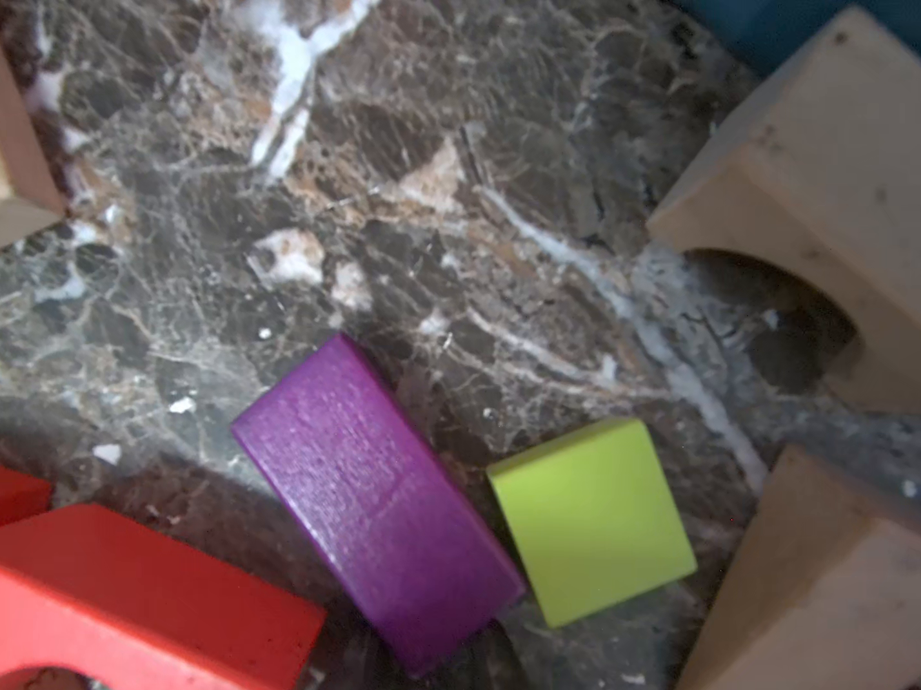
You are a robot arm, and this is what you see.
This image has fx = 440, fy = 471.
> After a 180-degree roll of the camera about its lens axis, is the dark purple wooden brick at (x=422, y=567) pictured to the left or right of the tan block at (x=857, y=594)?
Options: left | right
right
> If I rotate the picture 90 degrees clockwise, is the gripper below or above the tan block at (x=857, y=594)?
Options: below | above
above
